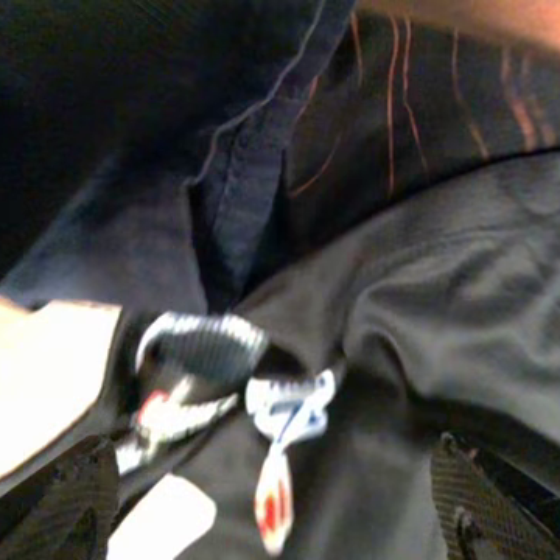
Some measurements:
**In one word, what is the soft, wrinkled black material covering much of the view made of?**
Fabric

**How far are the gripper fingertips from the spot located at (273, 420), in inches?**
2.6

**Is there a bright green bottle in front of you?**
No, there isn't one.

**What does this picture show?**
A blurry close-up of dark, wrinkled fabric or clothing with orange lines on one part and a white, blue and red design on another, with the gripper's dark fingertips at the lower edges.

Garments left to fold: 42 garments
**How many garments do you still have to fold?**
There are 42 garments left to fold.

